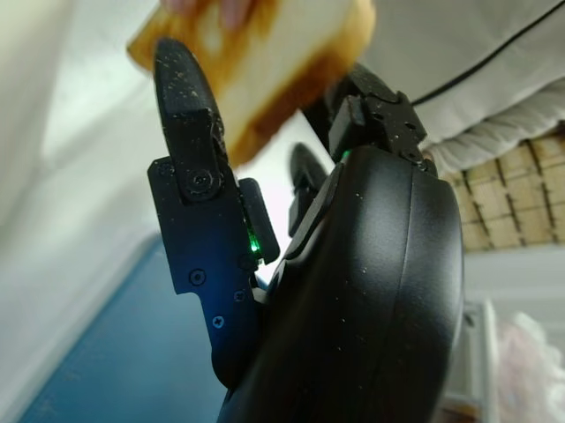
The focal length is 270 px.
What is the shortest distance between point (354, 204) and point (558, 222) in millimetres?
3270

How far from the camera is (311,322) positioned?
5.7 cm

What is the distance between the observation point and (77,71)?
0.227 metres

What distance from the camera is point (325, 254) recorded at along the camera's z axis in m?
0.063

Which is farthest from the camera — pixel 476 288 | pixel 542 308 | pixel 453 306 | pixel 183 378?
pixel 476 288

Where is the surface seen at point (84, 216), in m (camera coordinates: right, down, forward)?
(-0.142, 0.007, 0.199)

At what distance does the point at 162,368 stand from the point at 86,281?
0.298ft

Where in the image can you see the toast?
[273, 53]

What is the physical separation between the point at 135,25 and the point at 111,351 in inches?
12.45

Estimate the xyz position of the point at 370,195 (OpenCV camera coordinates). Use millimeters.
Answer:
(25, -3, 69)

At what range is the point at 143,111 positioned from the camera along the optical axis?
0.259 metres

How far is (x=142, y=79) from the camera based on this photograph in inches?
10.58

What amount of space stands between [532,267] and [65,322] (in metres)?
3.537

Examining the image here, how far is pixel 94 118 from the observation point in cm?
22.5

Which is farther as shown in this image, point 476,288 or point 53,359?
point 476,288

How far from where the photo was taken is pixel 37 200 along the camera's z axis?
18.1 cm

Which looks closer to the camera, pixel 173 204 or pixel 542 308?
pixel 173 204

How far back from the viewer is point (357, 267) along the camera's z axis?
0.199ft
